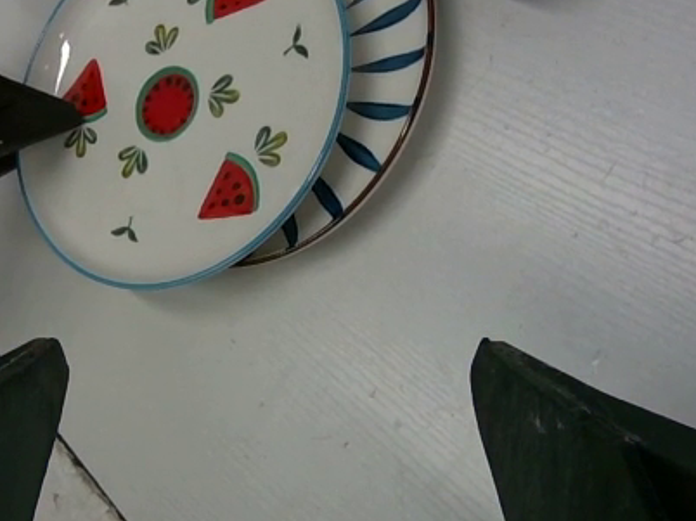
[request] In gripper-forward terms, how far away is the plate at <198, 52> from the tips? Tell me briefly.
[reply] Around 246 mm forward.
[request] lateral delta fingertips to the plate at <198, 52>
Tell me briefly.
[reply] 38 mm left, roughly.
